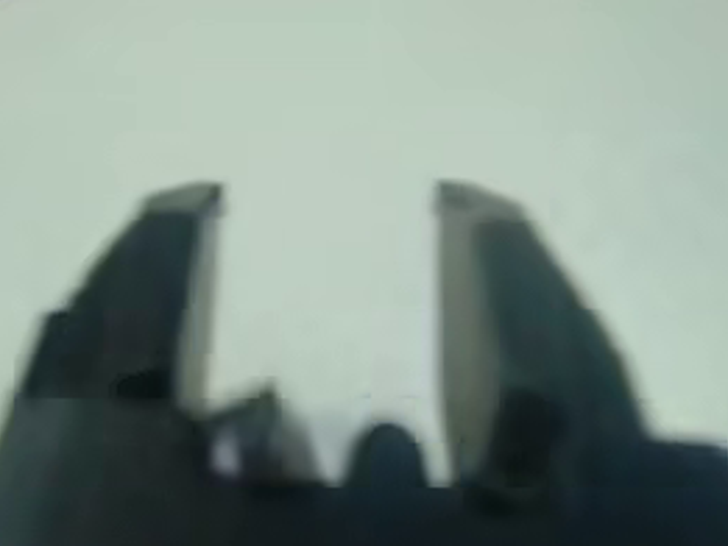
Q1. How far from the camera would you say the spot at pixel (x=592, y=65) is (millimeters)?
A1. The camera is 320 mm from the spot at pixel (x=592, y=65).

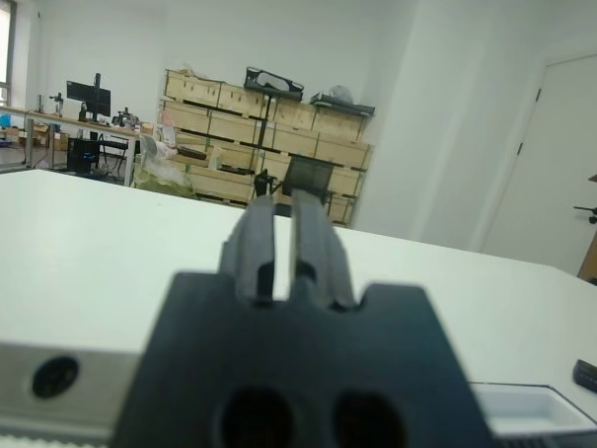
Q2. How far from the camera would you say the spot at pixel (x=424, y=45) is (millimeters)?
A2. The camera is 2866 mm from the spot at pixel (x=424, y=45).

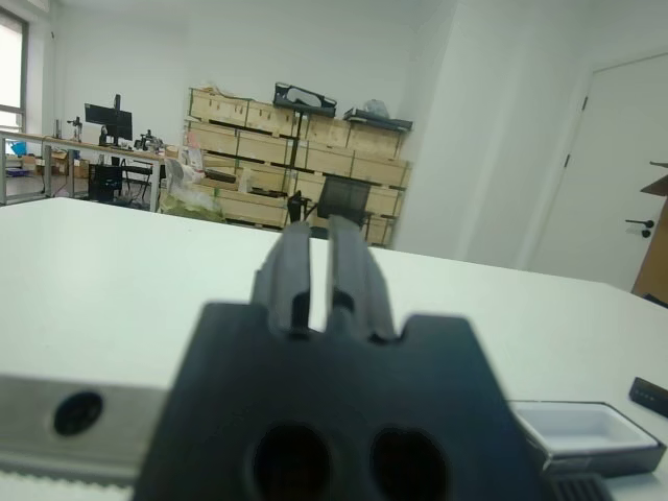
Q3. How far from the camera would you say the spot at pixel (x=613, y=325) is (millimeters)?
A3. The camera is 489 mm from the spot at pixel (x=613, y=325).

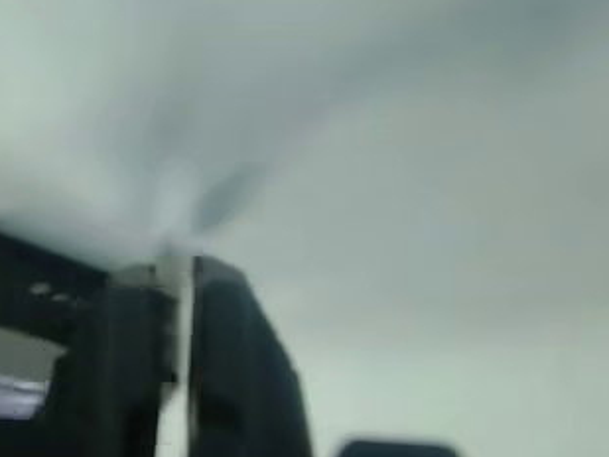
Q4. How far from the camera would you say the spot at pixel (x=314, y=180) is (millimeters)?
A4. The camera is 121 mm from the spot at pixel (x=314, y=180).

